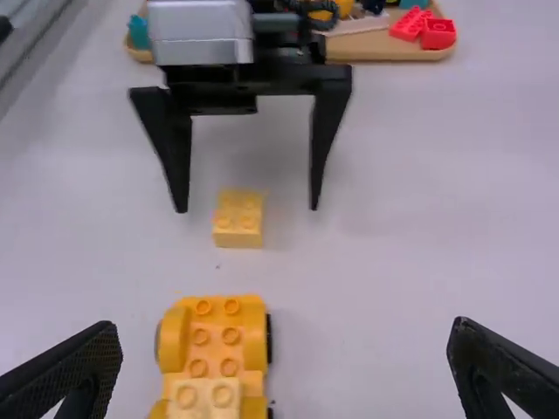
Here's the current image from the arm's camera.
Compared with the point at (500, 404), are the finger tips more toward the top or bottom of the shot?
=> The finger tips are nearer the top of the shot than the point at (500, 404).
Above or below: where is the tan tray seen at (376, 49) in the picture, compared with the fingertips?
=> In the picture, the tan tray seen at (376, 49) is above the fingertips.
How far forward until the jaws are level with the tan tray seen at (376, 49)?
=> Looks like 36.3 centimeters.
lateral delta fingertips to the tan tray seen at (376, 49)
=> Probably 10.7 centimeters to the right.
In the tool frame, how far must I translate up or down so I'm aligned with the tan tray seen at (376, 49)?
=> It's 7.2 centimeters up.
